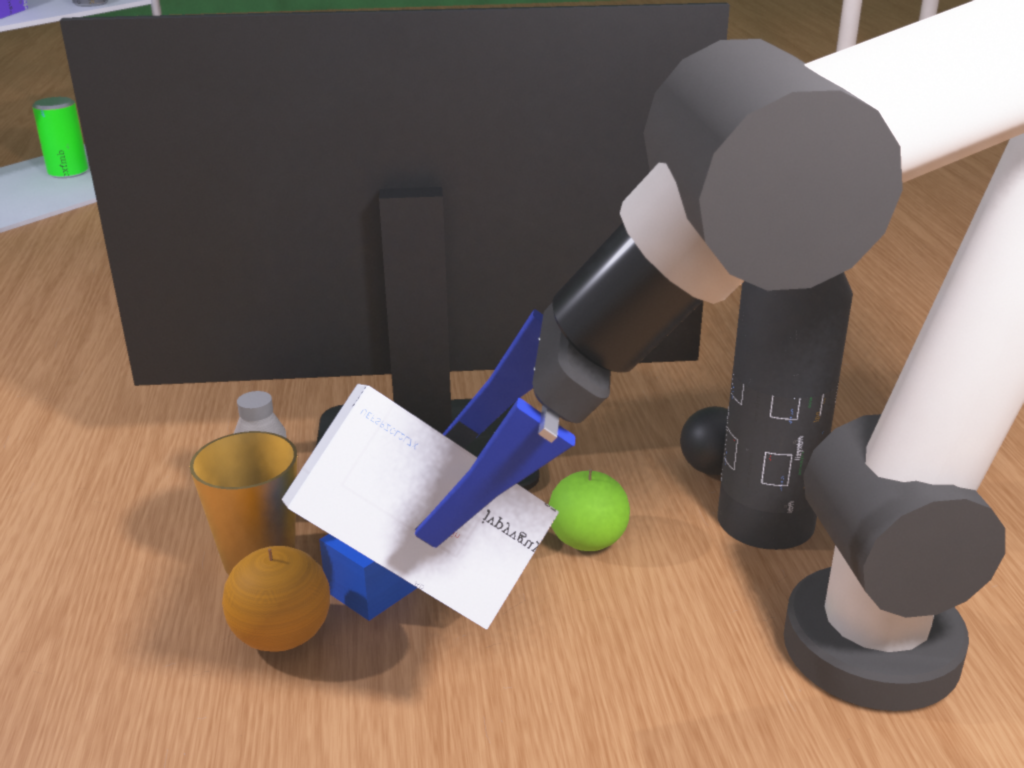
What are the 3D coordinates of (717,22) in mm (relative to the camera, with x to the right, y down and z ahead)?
(173, -304, 914)

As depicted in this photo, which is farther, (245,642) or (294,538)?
(294,538)

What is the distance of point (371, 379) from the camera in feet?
4.046

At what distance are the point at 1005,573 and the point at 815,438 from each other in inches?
8.10

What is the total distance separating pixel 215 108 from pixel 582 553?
494 millimetres

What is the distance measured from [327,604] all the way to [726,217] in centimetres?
47.9

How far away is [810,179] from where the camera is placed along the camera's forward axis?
1.707 ft

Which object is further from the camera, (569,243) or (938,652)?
(569,243)

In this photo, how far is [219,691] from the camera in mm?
818

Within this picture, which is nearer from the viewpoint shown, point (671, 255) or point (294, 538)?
point (671, 255)

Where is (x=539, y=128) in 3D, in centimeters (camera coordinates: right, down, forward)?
(2.4, -22.2, 94.6)

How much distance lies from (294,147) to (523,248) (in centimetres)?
22.2

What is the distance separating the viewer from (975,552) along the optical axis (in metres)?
0.740

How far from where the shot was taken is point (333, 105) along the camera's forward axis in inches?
36.30

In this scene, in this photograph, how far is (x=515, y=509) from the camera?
2.395 ft

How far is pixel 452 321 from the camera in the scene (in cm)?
103.1

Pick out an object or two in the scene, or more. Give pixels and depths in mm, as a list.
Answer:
- cup [251,506]: 877 mm
- ball [705,439]: 1025 mm

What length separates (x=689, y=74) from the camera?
57.7 centimetres
